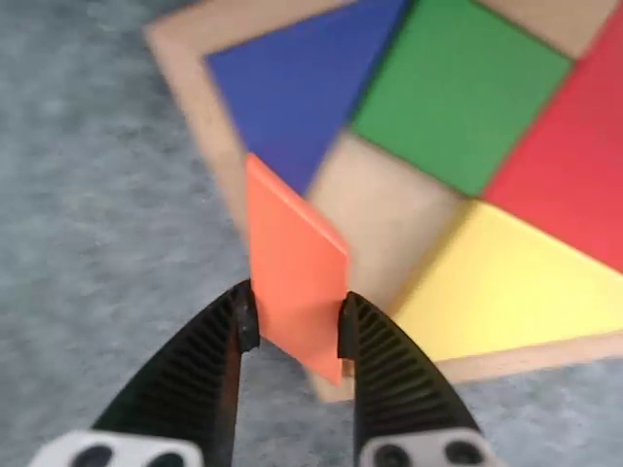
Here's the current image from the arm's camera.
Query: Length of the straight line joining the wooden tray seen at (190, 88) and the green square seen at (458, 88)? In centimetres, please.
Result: 6.6 centimetres.
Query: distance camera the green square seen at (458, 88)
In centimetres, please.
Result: 10.7 centimetres.
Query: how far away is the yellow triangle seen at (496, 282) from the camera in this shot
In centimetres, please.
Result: 13.2 centimetres.
